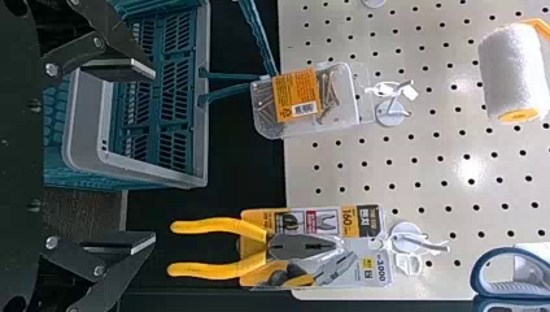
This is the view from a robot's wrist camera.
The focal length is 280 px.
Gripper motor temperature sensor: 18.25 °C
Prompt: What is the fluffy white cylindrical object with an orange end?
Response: It is a paint roller.

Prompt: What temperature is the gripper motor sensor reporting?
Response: The gripper motor temperature sensor is reporting 18.25 °C.

Prompt: Estimate how far from the lens the pliers at (287, 245) is. No need to be exact.
Response: The camera is 0.29 meters from the pliers at (287, 245).

Prompt: Estimate how far from the lens the spot at (319, 86) is. No need to be exact.
Response: That's 0.31 meters.

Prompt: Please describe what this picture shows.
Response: The picture shows a white pegboard with packaged pliers, a clear box of screws and a paint roller on it, beside a teal and grey basket, with black gripper jaws at the left edge.

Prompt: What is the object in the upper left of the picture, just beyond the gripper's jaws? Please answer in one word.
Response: Basket

